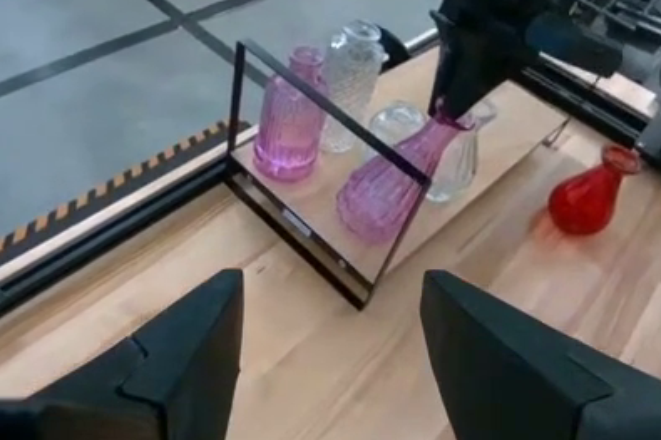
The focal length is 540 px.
The ribbed pink vase seen at (x=293, y=117) sits 15.4 inches from the gripper's fingertips.
